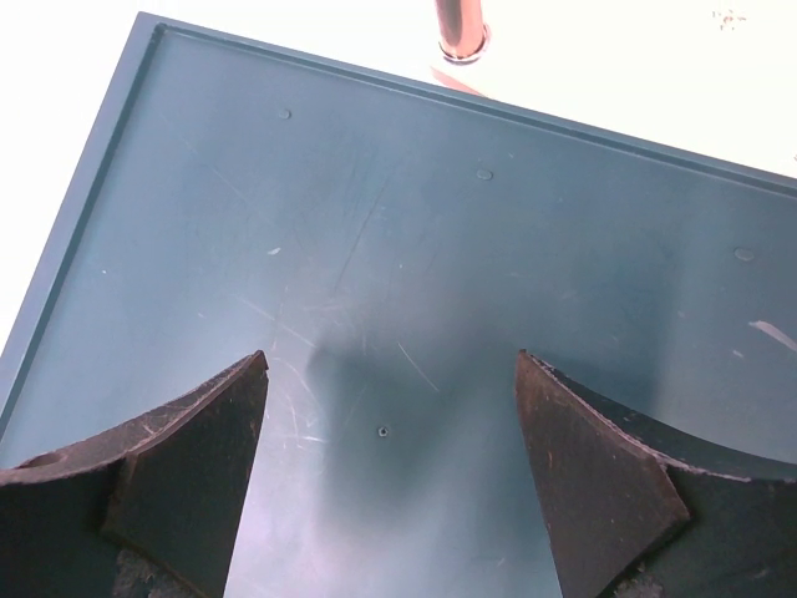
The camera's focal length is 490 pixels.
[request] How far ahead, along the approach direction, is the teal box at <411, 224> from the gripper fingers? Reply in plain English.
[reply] It's 4.5 centimetres.
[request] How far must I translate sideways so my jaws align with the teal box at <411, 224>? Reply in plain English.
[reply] Just about 0.7 centimetres to the right.
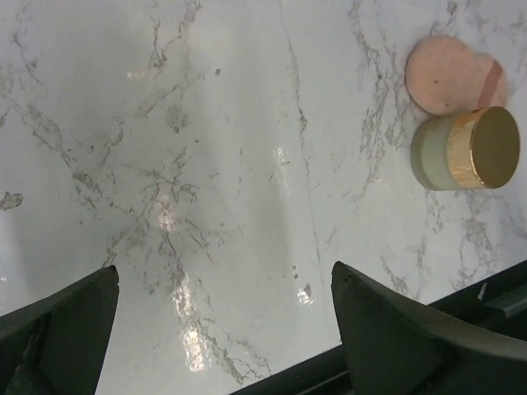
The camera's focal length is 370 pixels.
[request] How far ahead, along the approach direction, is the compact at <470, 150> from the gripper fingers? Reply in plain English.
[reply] It's 11.1 centimetres.
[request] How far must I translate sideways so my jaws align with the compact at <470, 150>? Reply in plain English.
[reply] Just about 15.9 centimetres to the right.
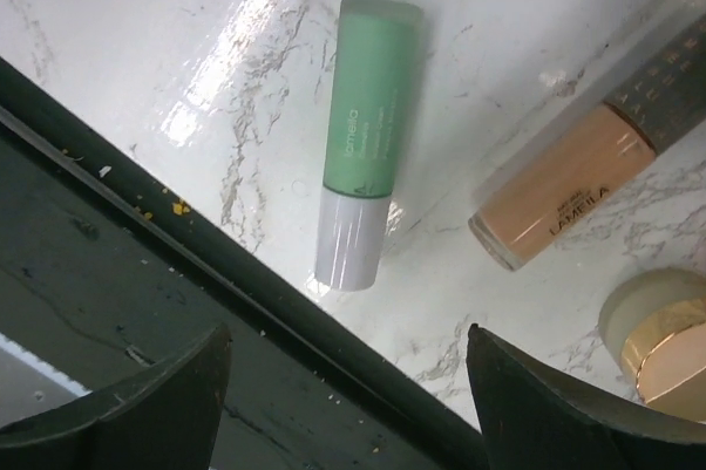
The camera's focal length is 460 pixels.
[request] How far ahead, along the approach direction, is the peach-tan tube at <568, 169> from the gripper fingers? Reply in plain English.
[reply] It's 6.7 centimetres.
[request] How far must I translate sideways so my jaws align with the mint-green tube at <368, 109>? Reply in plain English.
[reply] Just about 0.8 centimetres to the right.
